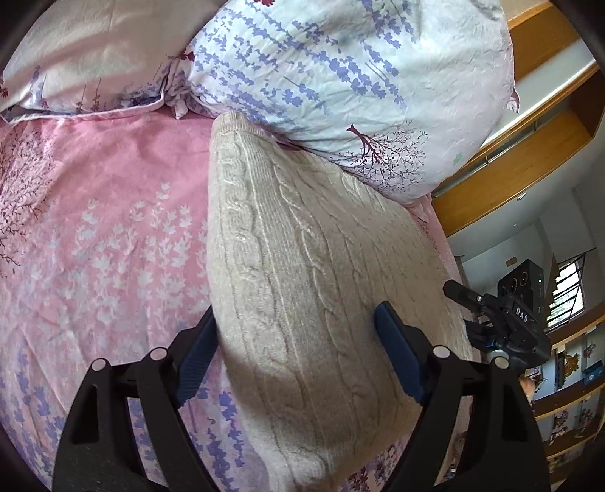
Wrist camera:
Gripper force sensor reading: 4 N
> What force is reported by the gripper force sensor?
4 N
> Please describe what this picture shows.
A robotic gripper is positioned over a cream cable-knit item lying on a bed with floral bedding and pillows, while another black robotic device is visible to the right.
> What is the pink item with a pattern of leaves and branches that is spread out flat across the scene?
A bedsheet
> The point at column 243, row 250 is less than 20 centimeters from camera, true? Format: JSON
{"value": true}
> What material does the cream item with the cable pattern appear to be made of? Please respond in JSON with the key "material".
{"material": "knitted yarn"}
